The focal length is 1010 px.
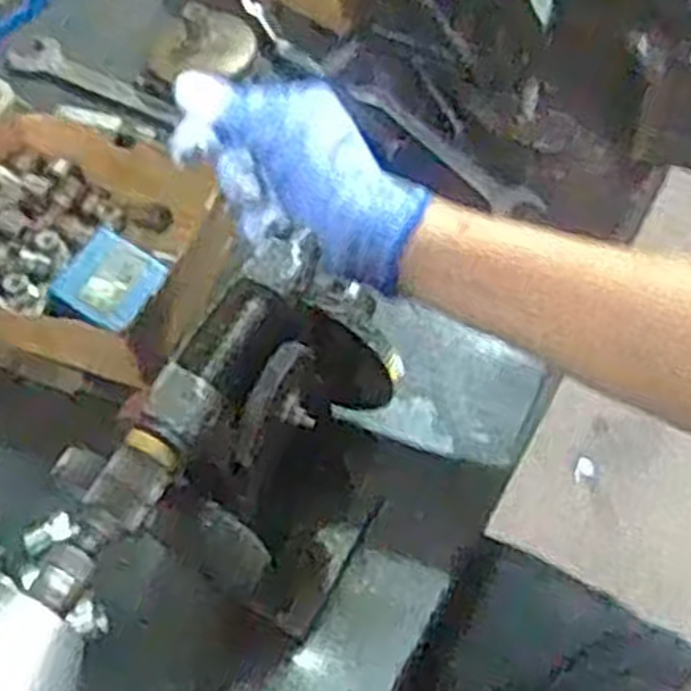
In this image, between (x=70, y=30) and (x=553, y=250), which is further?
(x=70, y=30)

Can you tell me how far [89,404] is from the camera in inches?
21.96

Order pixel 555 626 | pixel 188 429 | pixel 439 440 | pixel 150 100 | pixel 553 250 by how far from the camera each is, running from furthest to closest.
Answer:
pixel 150 100, pixel 555 626, pixel 439 440, pixel 553 250, pixel 188 429

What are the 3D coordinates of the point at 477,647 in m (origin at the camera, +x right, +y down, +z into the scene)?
(0.075, 0.168, 0.597)

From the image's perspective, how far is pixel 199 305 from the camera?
1.883 ft

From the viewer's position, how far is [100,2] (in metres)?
0.755

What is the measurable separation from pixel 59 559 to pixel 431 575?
0.724 feet

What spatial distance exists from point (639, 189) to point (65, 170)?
364 mm

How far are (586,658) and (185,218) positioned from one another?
0.346 meters

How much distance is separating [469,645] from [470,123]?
322 millimetres

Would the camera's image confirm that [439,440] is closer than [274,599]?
No

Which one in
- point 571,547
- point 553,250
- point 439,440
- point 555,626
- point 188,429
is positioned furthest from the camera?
point 571,547

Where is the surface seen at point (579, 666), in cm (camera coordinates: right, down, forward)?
(13.0, 17.6, 58.8)

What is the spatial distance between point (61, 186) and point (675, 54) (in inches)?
14.80

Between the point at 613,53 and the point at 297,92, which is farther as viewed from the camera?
the point at 613,53

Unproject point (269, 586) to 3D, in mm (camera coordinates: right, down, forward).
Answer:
(-35, 111, 490)

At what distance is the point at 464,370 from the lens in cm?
56.2

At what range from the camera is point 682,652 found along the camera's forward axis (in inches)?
23.67

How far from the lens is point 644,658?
590mm

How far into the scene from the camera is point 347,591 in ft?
1.623

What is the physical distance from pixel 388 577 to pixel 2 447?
21.2cm

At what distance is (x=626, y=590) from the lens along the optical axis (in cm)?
114.7

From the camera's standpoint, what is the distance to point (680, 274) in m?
0.450
